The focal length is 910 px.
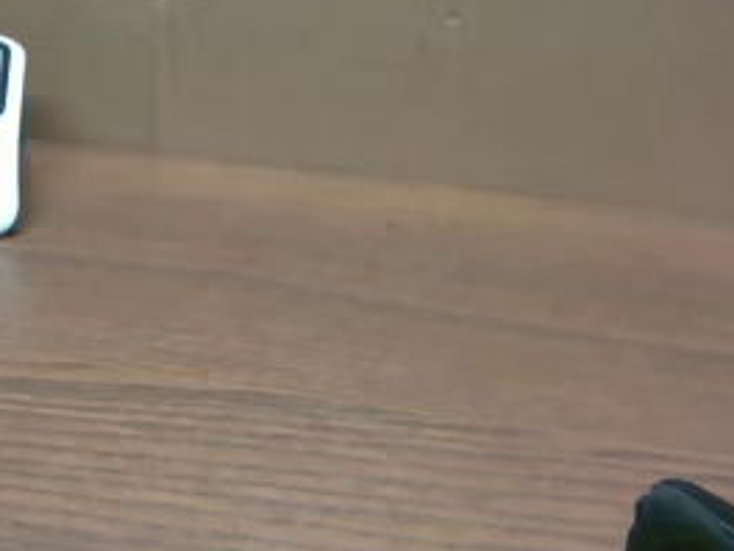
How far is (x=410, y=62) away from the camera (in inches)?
23.51

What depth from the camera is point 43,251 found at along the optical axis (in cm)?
49.4

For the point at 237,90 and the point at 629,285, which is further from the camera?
the point at 237,90

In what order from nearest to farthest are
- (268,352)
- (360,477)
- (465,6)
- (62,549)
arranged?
1. (62,549)
2. (360,477)
3. (268,352)
4. (465,6)

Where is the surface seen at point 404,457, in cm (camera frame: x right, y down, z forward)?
(1.3, 7.4, 39.0)

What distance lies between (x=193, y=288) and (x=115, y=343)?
6.6cm

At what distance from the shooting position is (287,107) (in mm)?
616

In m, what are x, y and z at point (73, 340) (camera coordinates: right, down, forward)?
(-0.142, 0.032, 0.425)

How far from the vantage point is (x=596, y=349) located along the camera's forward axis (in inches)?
18.86

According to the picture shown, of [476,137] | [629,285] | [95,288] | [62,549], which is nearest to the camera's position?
[62,549]

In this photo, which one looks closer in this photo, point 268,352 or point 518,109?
point 268,352

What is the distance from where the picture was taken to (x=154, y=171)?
0.605 meters

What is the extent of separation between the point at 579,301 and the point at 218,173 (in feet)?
0.812

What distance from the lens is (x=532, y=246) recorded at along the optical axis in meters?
0.568

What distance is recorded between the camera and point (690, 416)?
1.449 ft

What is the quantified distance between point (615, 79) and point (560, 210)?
0.090 metres

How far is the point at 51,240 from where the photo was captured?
50.4 cm

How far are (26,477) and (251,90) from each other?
341 mm

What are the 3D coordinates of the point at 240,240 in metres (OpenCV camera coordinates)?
(-0.076, -0.021, 0.532)

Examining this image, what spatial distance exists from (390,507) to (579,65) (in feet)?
1.126

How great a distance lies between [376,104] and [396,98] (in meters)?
0.013

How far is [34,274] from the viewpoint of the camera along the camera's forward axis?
1.549 ft

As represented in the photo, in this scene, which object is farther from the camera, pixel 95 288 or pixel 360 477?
pixel 95 288
